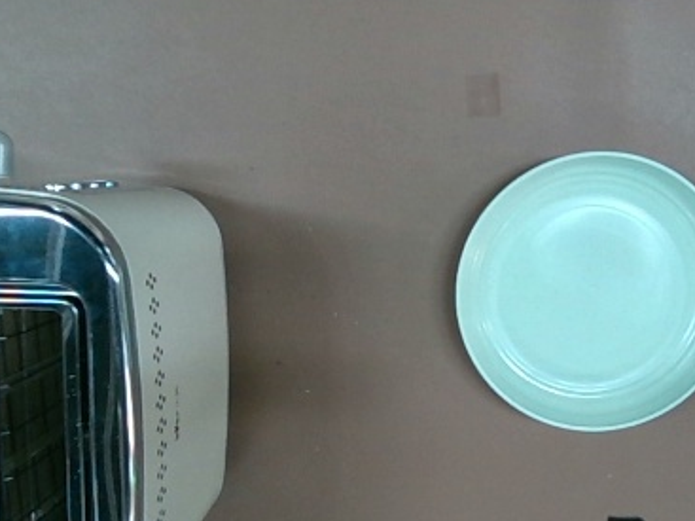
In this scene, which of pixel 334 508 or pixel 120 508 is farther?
pixel 334 508

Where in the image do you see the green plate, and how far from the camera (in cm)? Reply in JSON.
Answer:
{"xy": [597, 290], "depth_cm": 51.0}

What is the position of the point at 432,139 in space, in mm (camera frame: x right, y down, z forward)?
(61, -86, 517)

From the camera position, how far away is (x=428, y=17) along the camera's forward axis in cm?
50.6

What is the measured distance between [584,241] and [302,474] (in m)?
0.272

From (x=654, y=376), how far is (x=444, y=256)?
0.175 metres

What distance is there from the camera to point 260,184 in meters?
0.535

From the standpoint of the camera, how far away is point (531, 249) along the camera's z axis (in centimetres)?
51.0

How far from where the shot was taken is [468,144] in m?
0.514

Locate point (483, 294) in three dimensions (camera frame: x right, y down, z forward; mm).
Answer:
(97, 24, 513)

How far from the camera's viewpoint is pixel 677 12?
1.593ft

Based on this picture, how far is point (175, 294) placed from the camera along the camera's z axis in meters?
0.429

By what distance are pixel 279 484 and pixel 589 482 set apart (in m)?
0.234

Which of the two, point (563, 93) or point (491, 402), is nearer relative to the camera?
point (563, 93)

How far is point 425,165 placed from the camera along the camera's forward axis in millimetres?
520

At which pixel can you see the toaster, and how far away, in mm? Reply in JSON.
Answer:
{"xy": [167, 347], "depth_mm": 418}

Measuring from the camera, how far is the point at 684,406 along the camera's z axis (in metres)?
0.519

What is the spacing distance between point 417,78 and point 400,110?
25mm

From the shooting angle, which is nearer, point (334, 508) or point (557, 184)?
point (557, 184)
